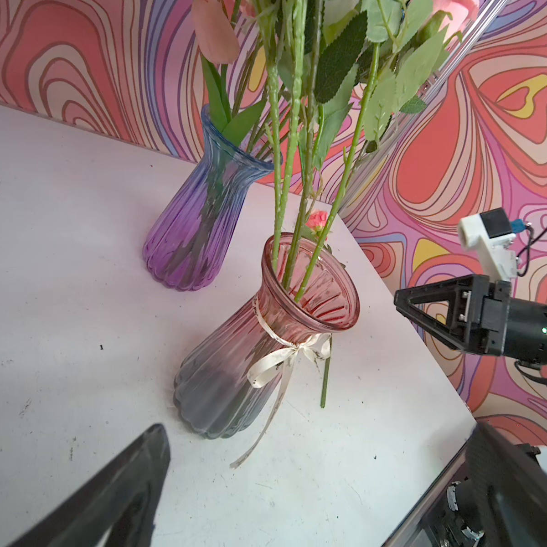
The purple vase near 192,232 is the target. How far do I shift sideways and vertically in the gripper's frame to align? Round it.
Left: 6 inches, then down: 2 inches.
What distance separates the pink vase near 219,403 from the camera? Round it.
12 inches.
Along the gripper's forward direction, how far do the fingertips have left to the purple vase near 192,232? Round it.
12 inches.
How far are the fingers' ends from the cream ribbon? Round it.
7 inches.
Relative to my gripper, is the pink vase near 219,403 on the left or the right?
Left.
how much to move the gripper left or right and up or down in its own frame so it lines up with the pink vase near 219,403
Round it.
Left: 4 inches, then down: 6 inches.
